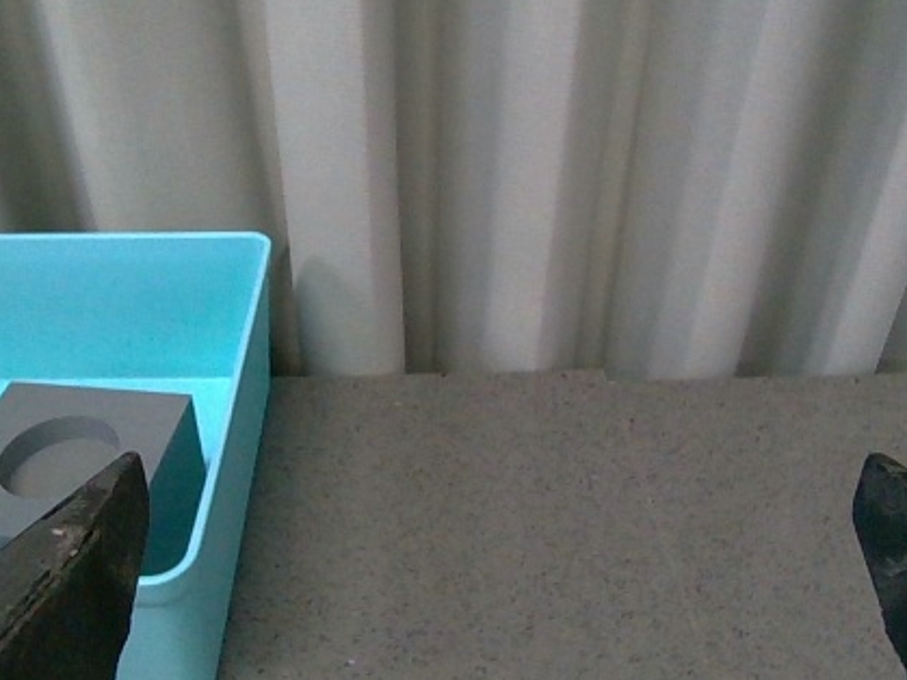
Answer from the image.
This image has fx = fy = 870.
- distance from fingertips to the gray cube at x=46, y=436 (cm): 34.1
